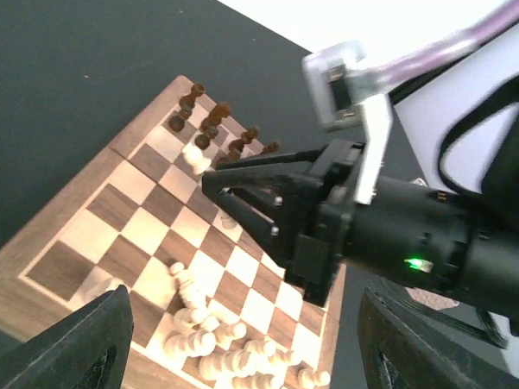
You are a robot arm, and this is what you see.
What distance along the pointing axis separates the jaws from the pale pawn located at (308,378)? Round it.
About 5 in along the axis.

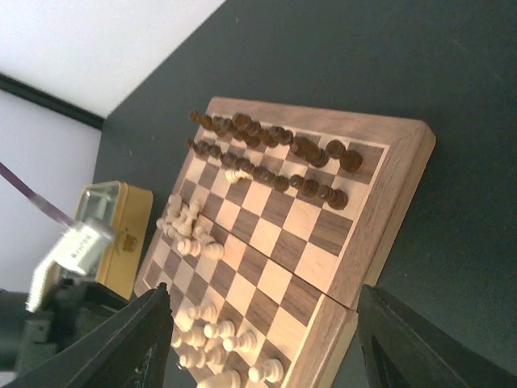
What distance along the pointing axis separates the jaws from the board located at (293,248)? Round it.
About 6 in along the axis.

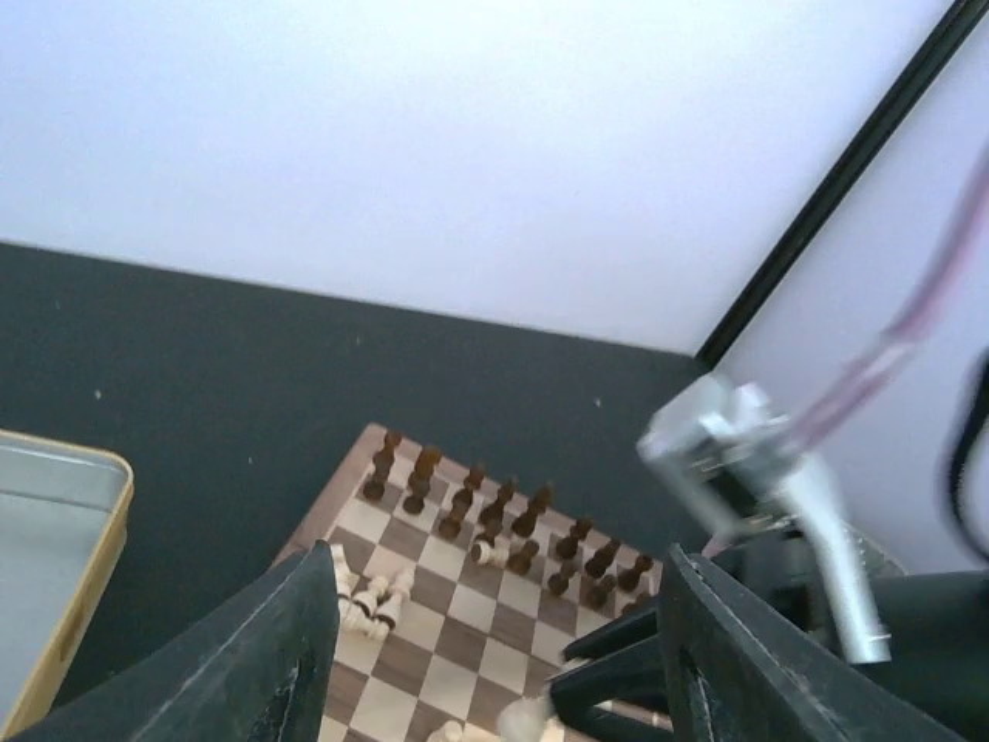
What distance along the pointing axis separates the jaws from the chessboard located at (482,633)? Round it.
About 8 in along the axis.

